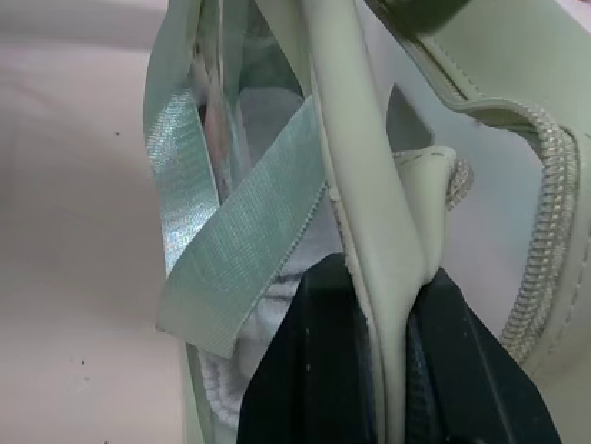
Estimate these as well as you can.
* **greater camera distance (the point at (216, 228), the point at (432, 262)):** the point at (216, 228)
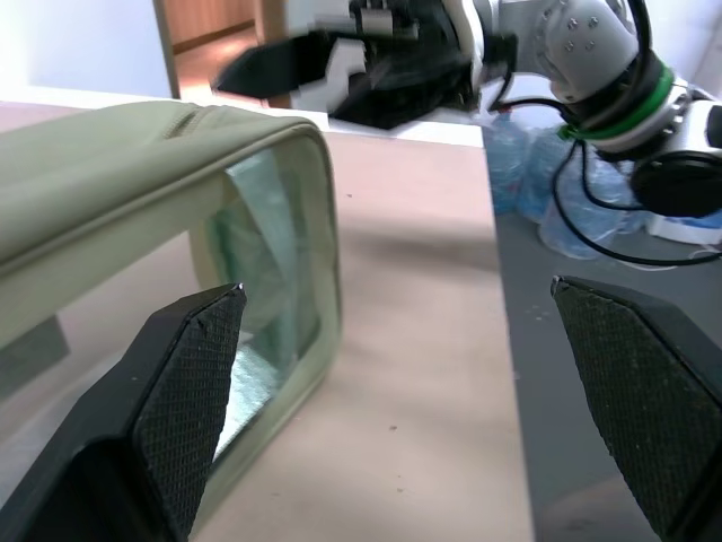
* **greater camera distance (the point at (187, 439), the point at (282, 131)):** the point at (282, 131)
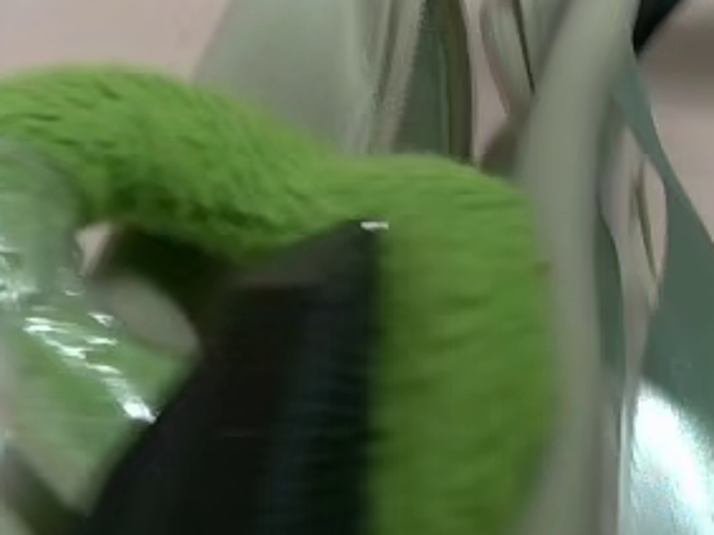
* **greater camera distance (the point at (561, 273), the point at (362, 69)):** the point at (362, 69)
